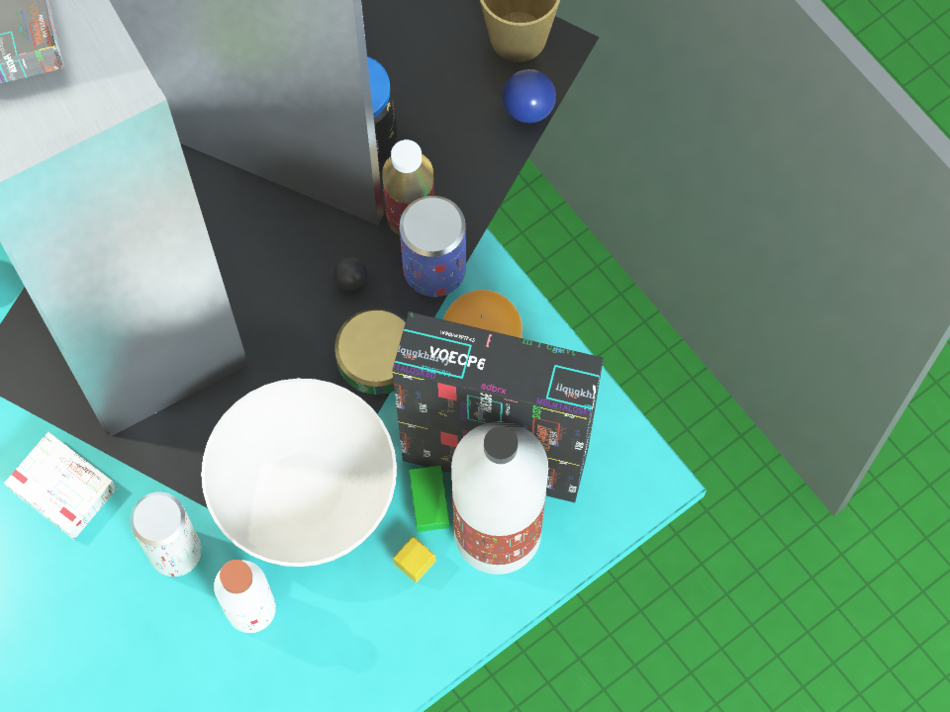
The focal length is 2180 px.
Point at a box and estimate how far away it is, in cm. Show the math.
Location: (491, 388)
Opposite edges: (394, 383), (591, 430)
Size in the image = sqrt((591 - 394)^2 + (430 - 383)^2) = 203 px
Real size: about 18.4 cm
Depth = focal length * real size / size in the image = 2180 * 18.4 / 203 = 197.6 cm
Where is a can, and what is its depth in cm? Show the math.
Location: (165, 534)
Opposite edges: (142, 546), (190, 522)
Size in the image = sqrt((190 - 142)^2 + (546 - 522)^2) = 54 px
Real size: about 5.1 cm
Depth = focal length * real size / size in the image = 2180 * 5.1 / 54 = 205.9 cm
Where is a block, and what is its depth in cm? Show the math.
Location: (428, 498)
Opposite edges: (425, 468), (433, 529)
Size in the image = sqrt((433 - 425)^2 + (529 - 468)^2) = 62 px
Real size: about 6.4 cm
Depth = focal length * real size / size in the image = 2180 * 6.4 / 62 = 225.0 cm
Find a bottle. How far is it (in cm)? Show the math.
Location: (244, 595)
Opposite edges: (221, 607), (267, 584)
Size in the image = sqrt((267 - 221)^2 + (607 - 584)^2) = 51 px
Real size: about 4.8 cm
Depth = focal length * real size / size in the image = 2180 * 4.8 / 51 = 205.2 cm
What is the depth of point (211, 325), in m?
2.106
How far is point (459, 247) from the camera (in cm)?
217.9
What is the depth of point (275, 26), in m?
1.947
